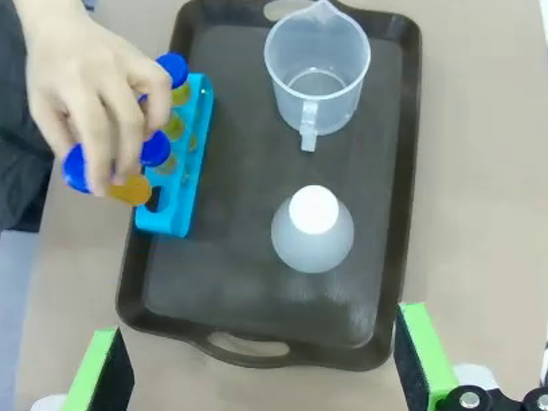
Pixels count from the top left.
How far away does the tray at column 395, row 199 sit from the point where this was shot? around 50.7 centimetres
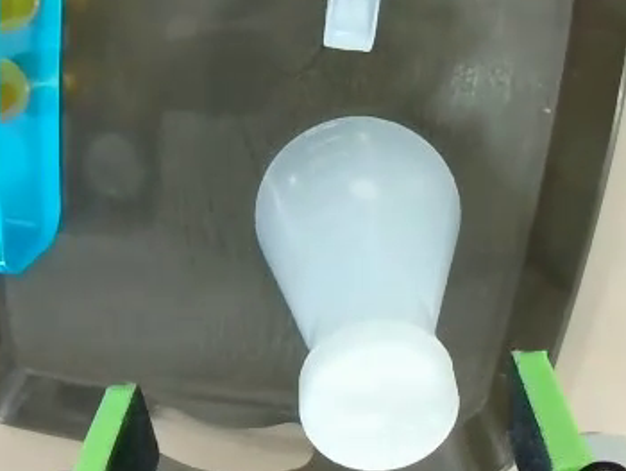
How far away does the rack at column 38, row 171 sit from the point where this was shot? around 24.8 centimetres
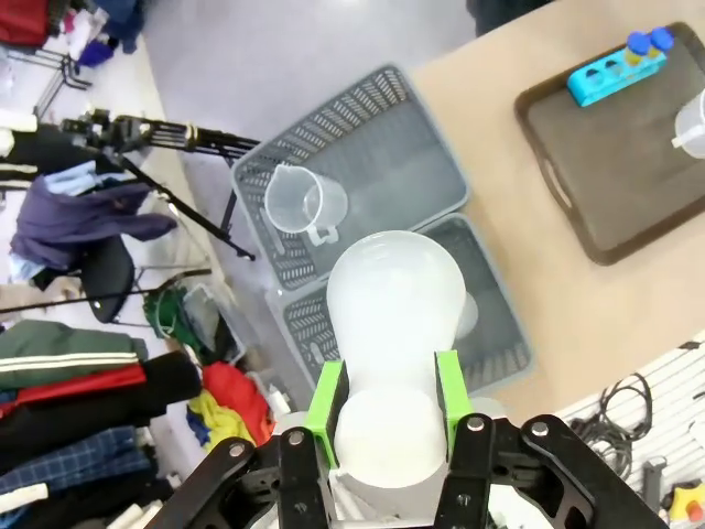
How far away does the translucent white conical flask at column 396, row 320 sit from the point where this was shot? around 17.0 centimetres
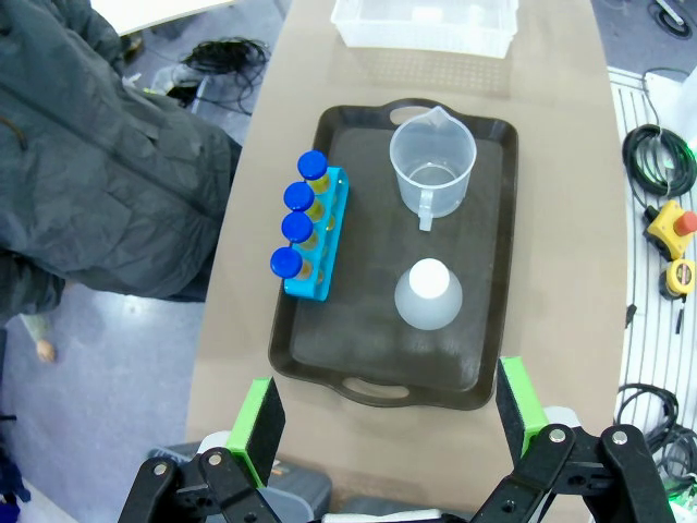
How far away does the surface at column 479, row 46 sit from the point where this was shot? around 54.0 centimetres
